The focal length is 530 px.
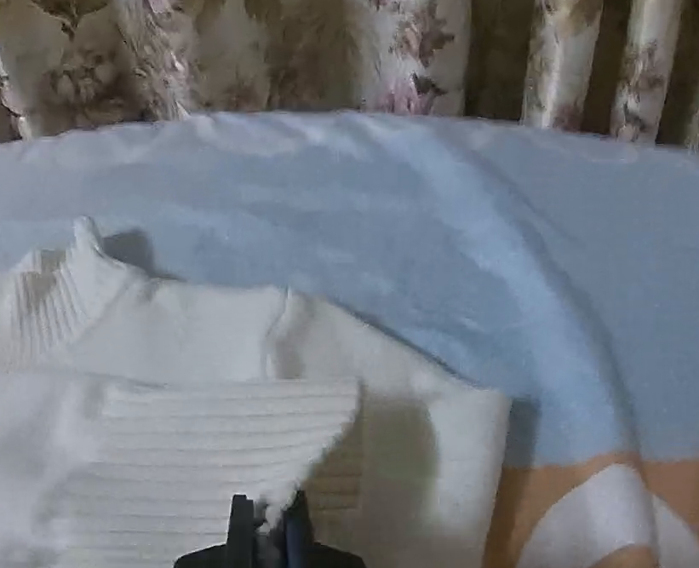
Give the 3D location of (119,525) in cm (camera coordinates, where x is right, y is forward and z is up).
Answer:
(-6.2, 12.2, -6.5)

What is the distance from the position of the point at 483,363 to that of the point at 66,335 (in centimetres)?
15.9

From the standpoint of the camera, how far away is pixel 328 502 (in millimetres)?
125

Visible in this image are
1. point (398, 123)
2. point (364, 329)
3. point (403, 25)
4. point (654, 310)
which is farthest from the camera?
point (403, 25)

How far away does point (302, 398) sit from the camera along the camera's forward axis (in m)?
0.137

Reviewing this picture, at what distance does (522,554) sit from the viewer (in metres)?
0.132

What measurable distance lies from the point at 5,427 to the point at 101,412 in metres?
0.043

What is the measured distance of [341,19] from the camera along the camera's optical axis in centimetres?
49.5

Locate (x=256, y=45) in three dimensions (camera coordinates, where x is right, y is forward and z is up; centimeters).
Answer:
(-8.0, 47.3, 23.7)

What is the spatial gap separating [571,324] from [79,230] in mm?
214

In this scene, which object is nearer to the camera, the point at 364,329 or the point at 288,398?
the point at 288,398

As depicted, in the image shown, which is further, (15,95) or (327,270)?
(15,95)

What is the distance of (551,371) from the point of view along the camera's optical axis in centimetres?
17.8

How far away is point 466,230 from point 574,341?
75 mm

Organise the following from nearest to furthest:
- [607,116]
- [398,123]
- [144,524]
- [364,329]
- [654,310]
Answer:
[144,524], [364,329], [654,310], [398,123], [607,116]

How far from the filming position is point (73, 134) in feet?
1.094

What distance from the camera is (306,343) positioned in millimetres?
172

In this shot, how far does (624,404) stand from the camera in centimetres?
16.7

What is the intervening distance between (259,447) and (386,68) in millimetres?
425

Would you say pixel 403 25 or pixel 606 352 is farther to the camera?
pixel 403 25

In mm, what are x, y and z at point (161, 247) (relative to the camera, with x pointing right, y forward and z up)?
(-85, 232, 19)

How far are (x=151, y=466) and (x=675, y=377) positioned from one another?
19.3cm

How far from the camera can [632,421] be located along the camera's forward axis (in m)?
0.162
